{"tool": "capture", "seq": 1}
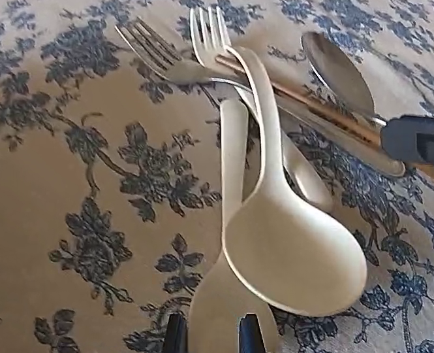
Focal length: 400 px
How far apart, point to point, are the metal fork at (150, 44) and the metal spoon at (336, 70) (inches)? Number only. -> 4.9
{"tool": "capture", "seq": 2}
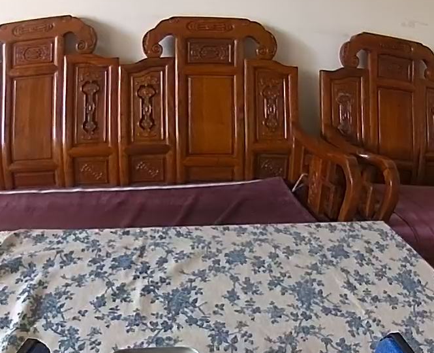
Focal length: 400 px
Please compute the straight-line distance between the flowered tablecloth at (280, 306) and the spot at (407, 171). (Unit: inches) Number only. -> 50.5
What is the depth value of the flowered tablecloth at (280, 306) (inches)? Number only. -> 26.1
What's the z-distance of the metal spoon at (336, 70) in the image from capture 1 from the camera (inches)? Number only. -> 7.0
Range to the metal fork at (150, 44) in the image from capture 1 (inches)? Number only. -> 9.7
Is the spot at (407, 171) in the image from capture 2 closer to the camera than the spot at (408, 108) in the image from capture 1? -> No.
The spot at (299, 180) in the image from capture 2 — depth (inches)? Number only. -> 59.1
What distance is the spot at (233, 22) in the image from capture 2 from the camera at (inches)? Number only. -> 60.0
